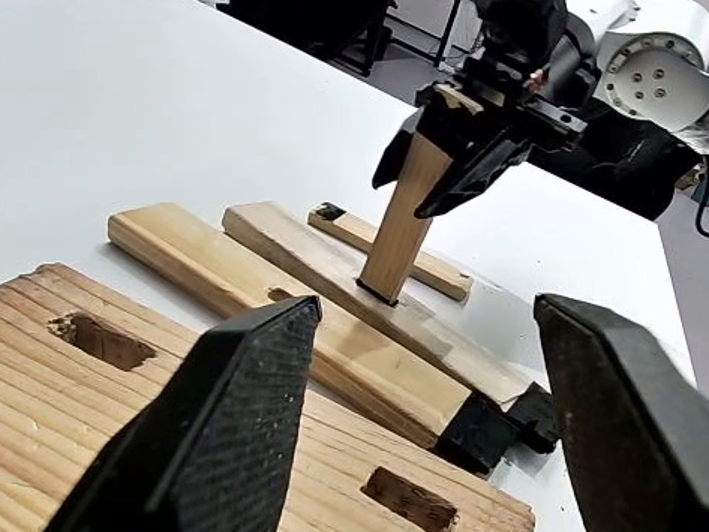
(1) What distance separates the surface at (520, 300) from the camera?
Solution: 35.3 cm.
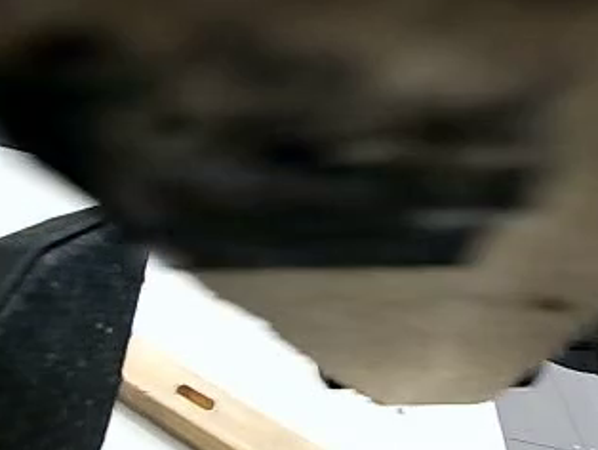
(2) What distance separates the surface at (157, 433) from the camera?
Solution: 39.3 cm.
